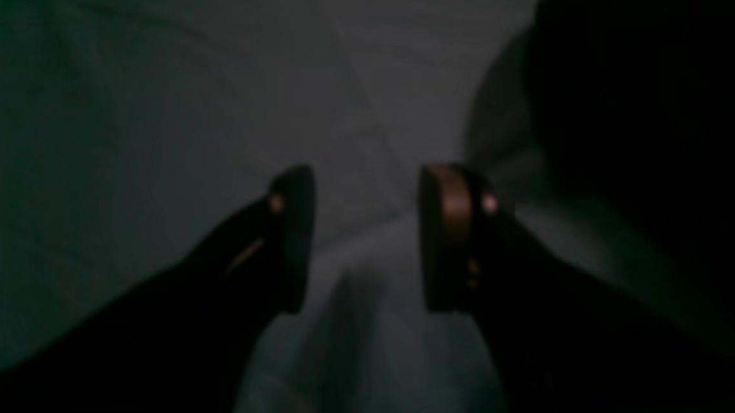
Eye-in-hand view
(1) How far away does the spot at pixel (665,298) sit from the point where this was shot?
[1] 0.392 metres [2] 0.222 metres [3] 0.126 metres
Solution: 3
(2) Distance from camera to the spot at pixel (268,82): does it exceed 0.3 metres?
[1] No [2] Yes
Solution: 1
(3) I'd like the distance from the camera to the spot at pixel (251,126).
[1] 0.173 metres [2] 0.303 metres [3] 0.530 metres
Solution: 1
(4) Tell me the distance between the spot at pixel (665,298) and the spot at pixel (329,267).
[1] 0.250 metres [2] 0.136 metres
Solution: 2
